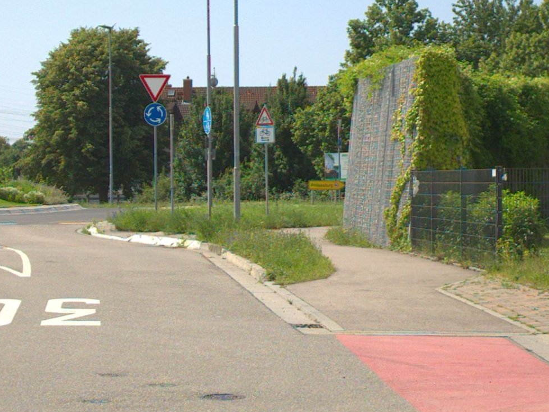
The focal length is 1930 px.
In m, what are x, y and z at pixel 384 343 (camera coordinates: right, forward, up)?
(1.00, 17.53, -1.24)

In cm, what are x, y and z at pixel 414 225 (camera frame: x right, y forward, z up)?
(266, 3684, -37)

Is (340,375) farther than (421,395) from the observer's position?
Yes

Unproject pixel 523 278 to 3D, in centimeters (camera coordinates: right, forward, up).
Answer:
(335, 2601, -97)

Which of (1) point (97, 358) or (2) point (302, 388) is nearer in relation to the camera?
(2) point (302, 388)

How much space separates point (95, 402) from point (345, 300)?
33.4ft

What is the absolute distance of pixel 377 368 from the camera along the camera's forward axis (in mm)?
15245

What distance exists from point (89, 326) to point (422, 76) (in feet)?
65.6

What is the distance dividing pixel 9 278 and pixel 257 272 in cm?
423

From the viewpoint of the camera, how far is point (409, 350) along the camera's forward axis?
17058 mm

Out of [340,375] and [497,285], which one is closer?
[340,375]

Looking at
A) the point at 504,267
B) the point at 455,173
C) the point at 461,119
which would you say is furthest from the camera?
the point at 461,119

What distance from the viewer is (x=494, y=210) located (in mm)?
31269

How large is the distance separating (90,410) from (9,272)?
1548 centimetres

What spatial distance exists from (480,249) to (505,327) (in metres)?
10.6

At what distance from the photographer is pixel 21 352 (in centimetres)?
1600

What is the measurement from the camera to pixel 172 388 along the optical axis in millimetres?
13552

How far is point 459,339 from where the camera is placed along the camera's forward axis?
18139mm

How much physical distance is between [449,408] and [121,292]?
11.7m

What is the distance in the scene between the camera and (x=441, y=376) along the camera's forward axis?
1478 cm

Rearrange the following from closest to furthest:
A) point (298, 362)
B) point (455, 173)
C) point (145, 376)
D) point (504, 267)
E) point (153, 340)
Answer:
1. point (145, 376)
2. point (298, 362)
3. point (153, 340)
4. point (504, 267)
5. point (455, 173)

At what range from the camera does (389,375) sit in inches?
582

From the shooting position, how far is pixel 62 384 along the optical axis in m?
13.9
